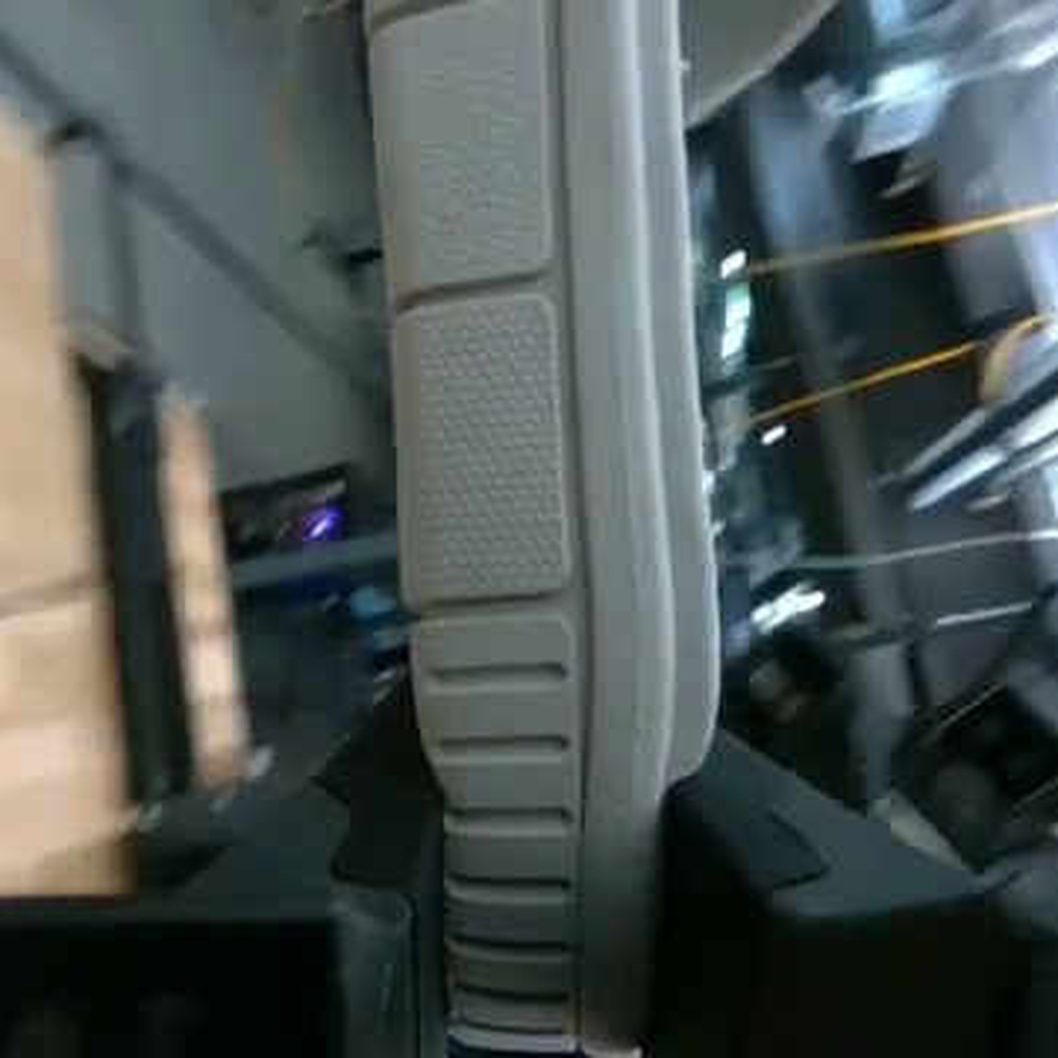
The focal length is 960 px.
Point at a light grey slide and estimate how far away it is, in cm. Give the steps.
Position in the image: (527, 86)
Endpoints: (402, 532), (704, 513)
Apparent size = sqrt((704 - 402)^2 + (532 - 513)^2) = 303 px
Physical size ≈ 2.4 cm
Distance = focal length * physical size / apparent size = 960 * 2.4 / 303 = 7.6 cm
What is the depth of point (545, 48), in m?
0.07
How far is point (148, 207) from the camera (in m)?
2.86
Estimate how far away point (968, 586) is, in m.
4.34
